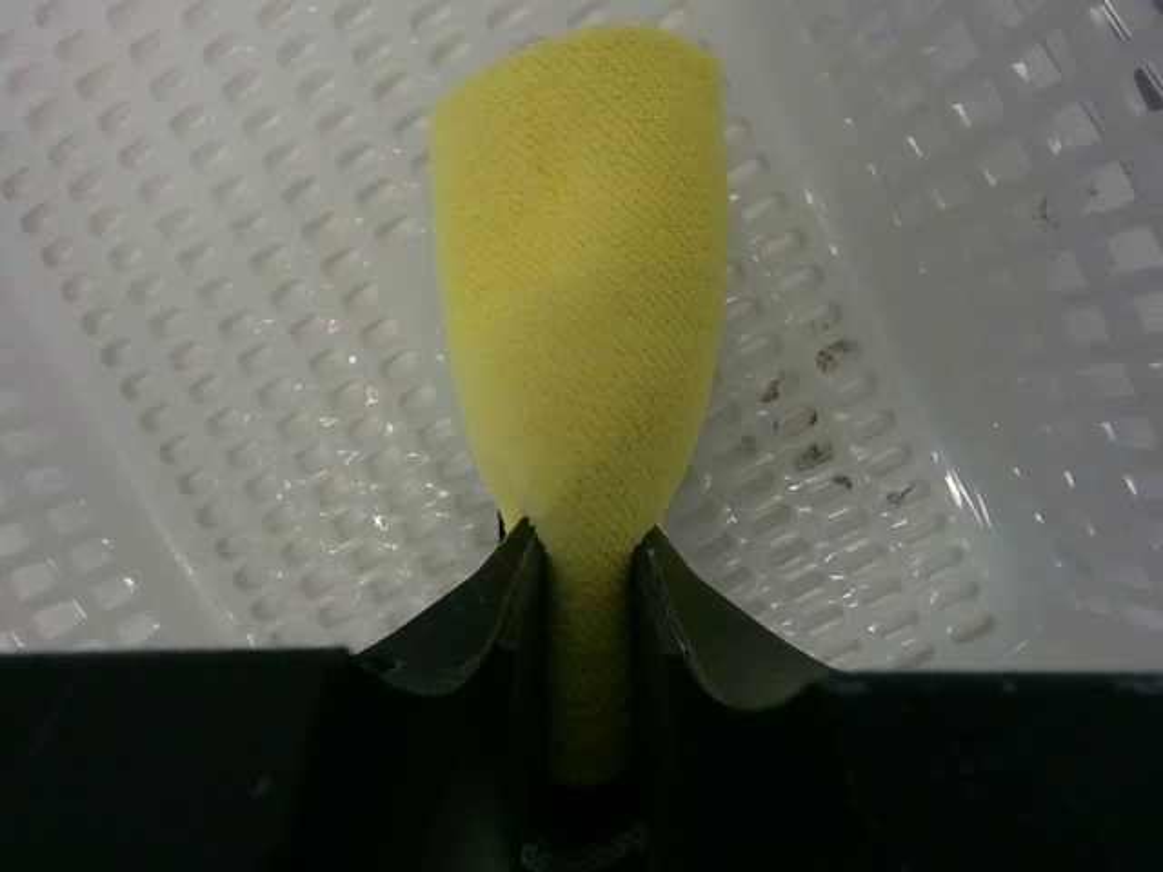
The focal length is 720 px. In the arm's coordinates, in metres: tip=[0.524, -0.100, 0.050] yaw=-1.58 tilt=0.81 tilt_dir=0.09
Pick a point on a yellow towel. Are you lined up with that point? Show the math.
Yellow towel: at (578, 162)
Where the gripper would land if it went straight down: (589, 533)
Gap right in the picture: about 0.000 m
Gap up in the picture: about 0.068 m
Picture right, in the arm's axes = (cos(yaw), sin(yaw)) = (cos(-1.58), sin(-1.58)) = (-0.009, -1.000)
Picture up, in the arm's axes = (-sin(yaw), cos(yaw)) = (1.000, -0.009)
Move = gap right * picture right + gap up * picture up = 0.000 * (-0.009, -1.000) + 0.068 * (1.000, -0.009) = (0.068, -0.001) m
Goal = tip + move = (0.524, -0.100) + (0.068, -0.001) = (0.592, -0.101) m
Distance to move = sqrt(0.068^2 + (-0.001)^2) = 0.068 m
Lined up (within 0.02 m)? 0.068 >= 0.02, so no
